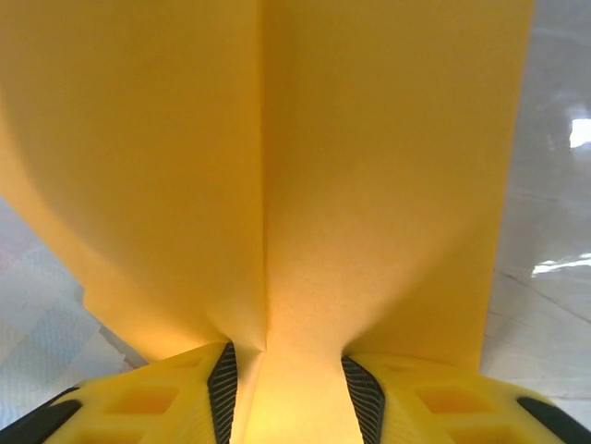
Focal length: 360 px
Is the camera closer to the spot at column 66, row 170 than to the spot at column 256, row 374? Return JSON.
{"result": true}
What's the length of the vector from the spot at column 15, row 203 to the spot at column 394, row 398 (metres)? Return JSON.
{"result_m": 0.082}
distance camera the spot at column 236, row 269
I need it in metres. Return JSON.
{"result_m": 0.071}
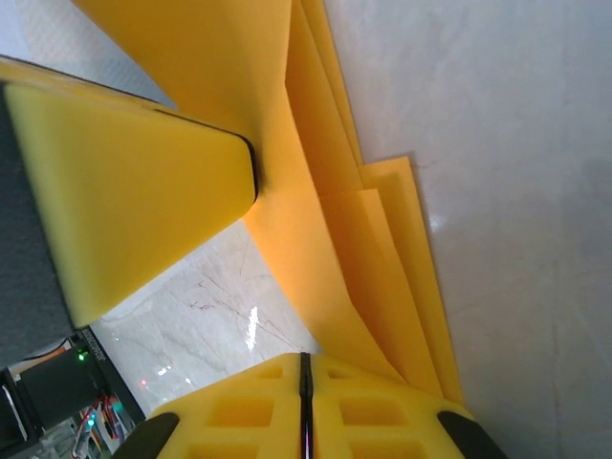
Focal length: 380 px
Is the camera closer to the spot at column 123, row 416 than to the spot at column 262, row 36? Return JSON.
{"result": false}
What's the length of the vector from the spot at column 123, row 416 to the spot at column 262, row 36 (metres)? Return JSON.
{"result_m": 0.382}
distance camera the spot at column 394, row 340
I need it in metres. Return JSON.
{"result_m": 0.071}
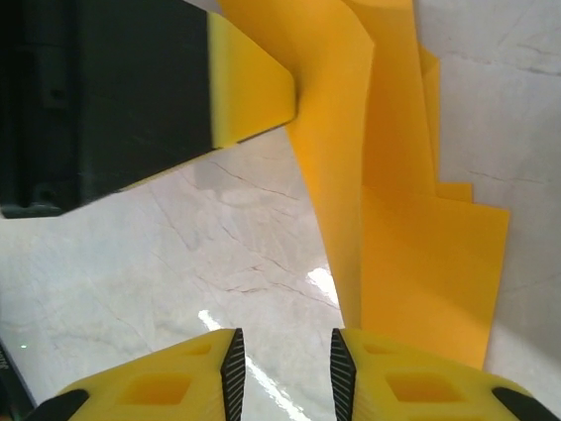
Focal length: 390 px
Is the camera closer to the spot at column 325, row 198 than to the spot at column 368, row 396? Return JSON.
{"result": false}
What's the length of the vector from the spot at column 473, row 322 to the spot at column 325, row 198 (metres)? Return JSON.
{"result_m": 0.056}
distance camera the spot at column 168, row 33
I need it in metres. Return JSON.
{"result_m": 0.094}
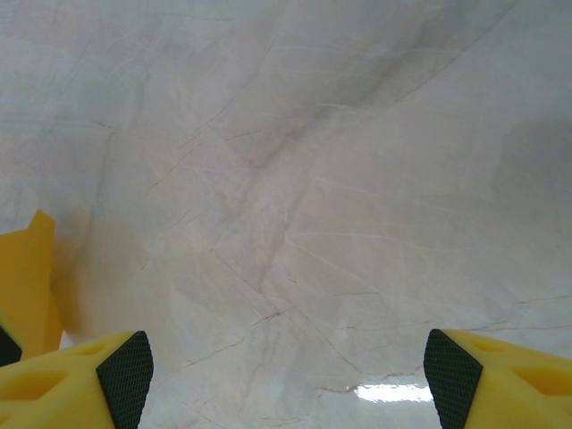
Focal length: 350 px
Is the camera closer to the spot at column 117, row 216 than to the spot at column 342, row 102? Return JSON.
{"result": false}
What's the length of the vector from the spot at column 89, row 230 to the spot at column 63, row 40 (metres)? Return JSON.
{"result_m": 0.159}
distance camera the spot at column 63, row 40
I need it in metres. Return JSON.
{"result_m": 0.286}
